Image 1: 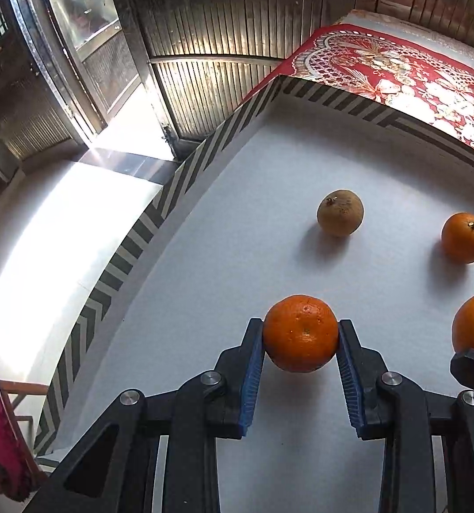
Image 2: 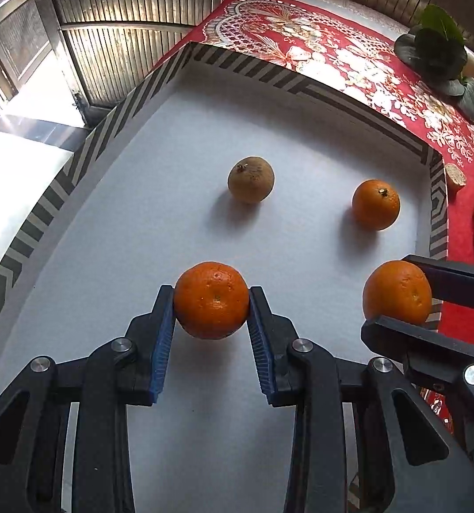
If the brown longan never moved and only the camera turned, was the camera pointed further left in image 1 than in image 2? yes
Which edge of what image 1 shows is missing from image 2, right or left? left
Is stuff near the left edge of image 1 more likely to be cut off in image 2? yes
